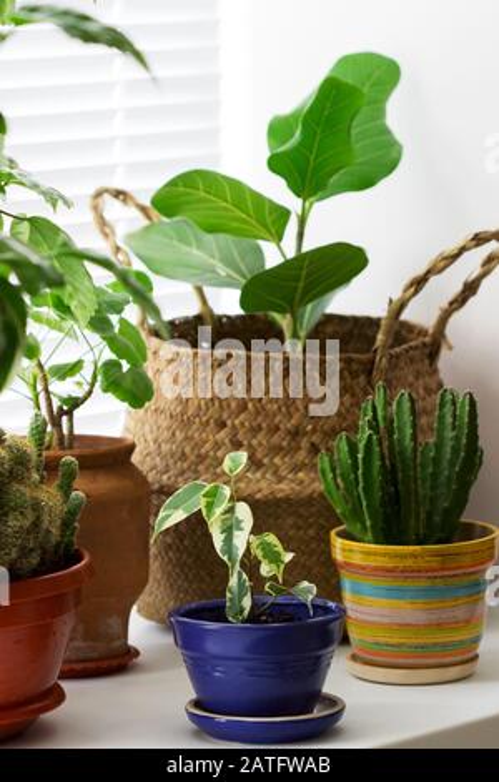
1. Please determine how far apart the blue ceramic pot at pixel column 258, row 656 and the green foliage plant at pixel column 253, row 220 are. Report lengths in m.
~0.416 m
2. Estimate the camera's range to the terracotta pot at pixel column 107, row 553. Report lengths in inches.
~69.6 in
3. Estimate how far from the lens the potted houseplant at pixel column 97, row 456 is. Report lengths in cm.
~177.8 cm
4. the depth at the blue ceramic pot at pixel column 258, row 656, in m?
~1.600 m
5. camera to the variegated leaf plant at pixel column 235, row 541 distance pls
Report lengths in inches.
~64.4 in
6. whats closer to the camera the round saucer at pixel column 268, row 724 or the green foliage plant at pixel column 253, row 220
the round saucer
